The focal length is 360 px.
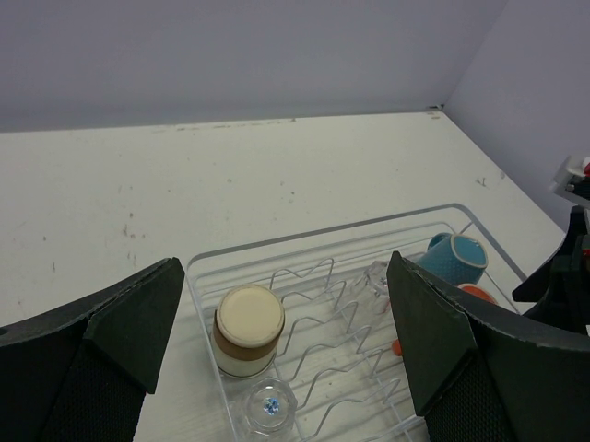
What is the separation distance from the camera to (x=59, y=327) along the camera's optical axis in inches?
3.20

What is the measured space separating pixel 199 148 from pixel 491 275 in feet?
1.805

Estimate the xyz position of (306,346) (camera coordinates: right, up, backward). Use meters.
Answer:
(0.007, -0.153, -0.446)

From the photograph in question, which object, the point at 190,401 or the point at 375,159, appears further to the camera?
the point at 375,159

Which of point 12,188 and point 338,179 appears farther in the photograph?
point 338,179

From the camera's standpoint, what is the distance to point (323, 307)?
19.23 inches

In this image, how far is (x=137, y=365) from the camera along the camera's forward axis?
11.3 centimetres

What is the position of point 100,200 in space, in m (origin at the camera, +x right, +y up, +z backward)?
(-0.288, 0.034, -0.514)

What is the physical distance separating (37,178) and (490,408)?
0.616 m

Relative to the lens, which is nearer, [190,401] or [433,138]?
[190,401]

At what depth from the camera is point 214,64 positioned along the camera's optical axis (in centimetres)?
64.5

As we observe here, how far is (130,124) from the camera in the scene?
66.8 centimetres

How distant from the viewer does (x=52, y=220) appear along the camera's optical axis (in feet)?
1.558

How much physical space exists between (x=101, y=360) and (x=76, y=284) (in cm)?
39.7

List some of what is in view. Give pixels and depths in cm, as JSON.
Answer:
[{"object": "tan-cream cup", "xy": [250, 330], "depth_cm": 33.0}]

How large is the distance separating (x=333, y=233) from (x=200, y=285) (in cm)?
22.5

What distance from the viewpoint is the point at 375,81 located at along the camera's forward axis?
0.837 m

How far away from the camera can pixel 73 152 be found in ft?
1.843
